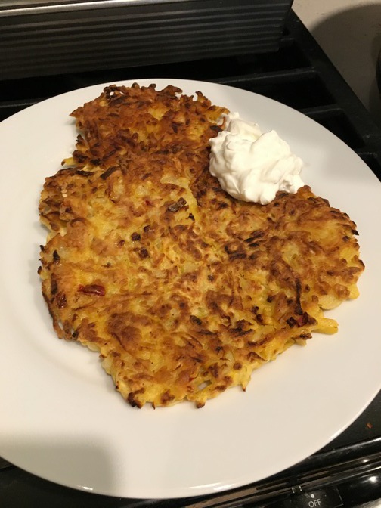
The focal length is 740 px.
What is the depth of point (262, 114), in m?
0.536
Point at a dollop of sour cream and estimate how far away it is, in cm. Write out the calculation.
Pixel: (253, 162)
Opposite edges: (215, 137), (296, 190)
Apparent size = √((296 − 215)² + (190 − 137)²) = 97 px
Real size ≈ 6.2 cm
Depth = focal length × real size / apparent size = 740 × 6.2 / 97 = 47.3 cm
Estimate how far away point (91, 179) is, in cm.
47.7
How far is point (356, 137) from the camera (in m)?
0.557
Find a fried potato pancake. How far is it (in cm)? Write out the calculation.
Pixel: (181, 254)
Opposite edges: (70, 159), (290, 345)
Apparent size = √((290 − 70)² + (345 − 159)²) = 288 px
Real size ≈ 17.5 cm
Depth = focal length × real size / apparent size = 740 × 17.5 / 288 = 45.0 cm
